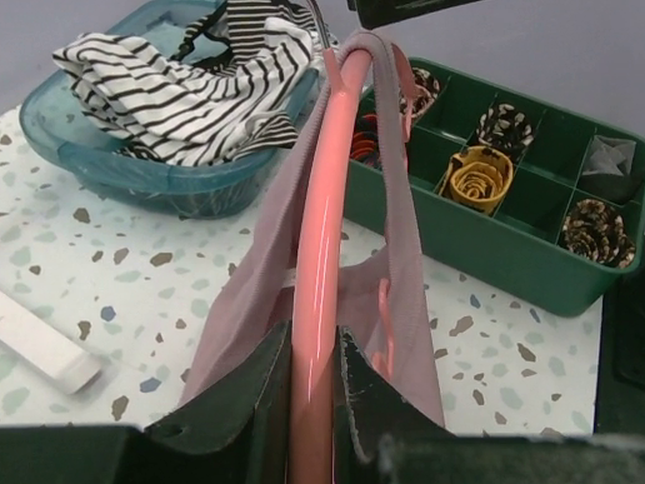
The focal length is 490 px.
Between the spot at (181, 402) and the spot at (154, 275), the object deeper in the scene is the spot at (154, 275).
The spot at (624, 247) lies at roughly 42 cm from the camera.
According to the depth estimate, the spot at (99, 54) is 51 cm from the camera.
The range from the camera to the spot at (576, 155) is 56 cm.
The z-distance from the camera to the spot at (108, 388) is 37 cm.
